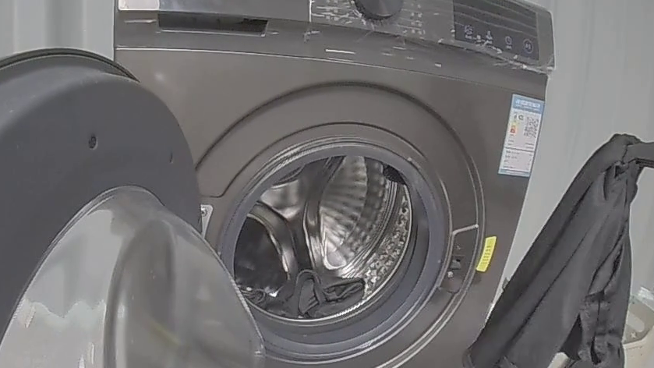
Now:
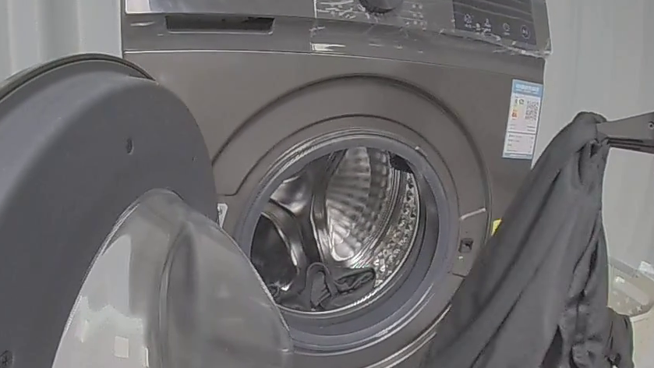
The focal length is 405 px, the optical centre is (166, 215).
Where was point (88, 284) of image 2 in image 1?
[40, 276]
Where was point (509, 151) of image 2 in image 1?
[506, 167]
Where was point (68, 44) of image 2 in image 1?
[67, 37]
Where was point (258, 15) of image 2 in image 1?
[252, 17]
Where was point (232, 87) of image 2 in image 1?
[222, 88]
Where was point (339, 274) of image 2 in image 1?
[329, 282]
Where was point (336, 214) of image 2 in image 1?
[330, 222]
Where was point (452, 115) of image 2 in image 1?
[448, 127]
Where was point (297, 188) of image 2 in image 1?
[292, 193]
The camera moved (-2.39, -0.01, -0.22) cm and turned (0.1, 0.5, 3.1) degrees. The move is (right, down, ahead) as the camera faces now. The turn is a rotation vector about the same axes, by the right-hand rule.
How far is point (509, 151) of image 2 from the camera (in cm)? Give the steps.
Same point in image 1: (506, 167)
Lens distortion: too large to triangulate
Depth by eye ≈ 47.2 cm
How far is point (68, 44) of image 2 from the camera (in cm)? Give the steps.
Same point in image 1: (67, 37)
Lens distortion: too large to triangulate
Depth by eye ≈ 95.3 cm
